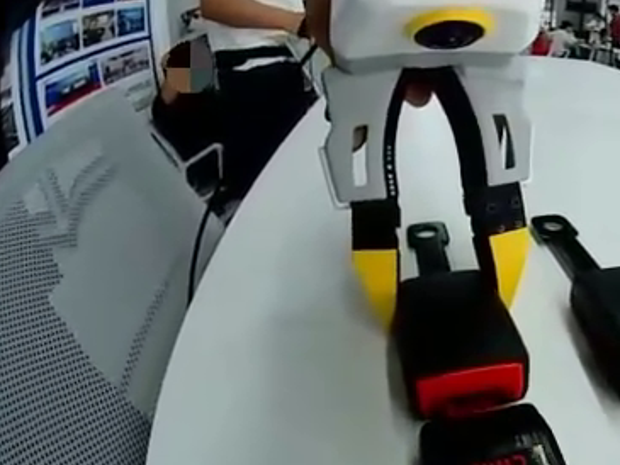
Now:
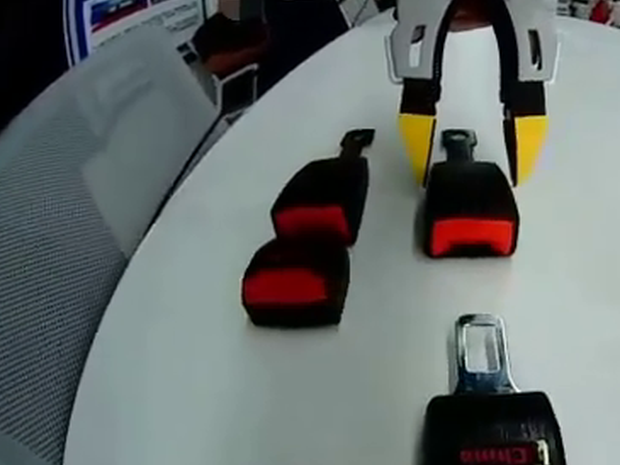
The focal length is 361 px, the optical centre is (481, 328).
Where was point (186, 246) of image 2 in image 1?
[244, 425]
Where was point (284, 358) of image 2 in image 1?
out of view
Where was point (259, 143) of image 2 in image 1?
[283, 249]
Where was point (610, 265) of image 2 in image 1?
out of view
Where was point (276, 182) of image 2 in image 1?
[344, 311]
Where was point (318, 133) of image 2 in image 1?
hidden
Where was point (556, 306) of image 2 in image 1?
out of view
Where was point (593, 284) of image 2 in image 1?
out of view
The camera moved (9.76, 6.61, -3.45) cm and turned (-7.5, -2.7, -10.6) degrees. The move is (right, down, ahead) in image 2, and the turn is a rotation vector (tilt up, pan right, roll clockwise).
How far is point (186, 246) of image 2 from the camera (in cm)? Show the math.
Match in image 1: (244, 425)
Lens distortion: too large to triangulate
Estimated depth: about 19.1 cm
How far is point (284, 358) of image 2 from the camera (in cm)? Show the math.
Match in image 1: out of view, so can't triangulate
Estimated depth: about 15.4 cm
